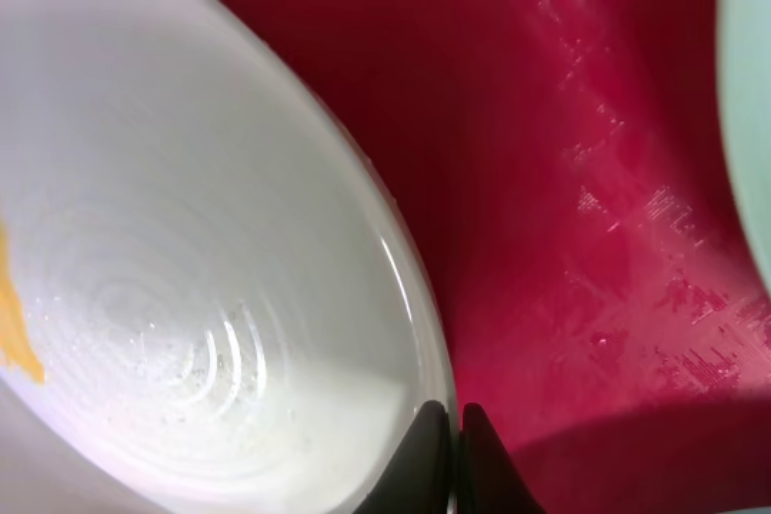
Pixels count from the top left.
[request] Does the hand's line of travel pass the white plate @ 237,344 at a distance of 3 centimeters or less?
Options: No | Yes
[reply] No
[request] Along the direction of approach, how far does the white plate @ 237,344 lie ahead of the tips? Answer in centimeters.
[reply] 2.9 centimeters
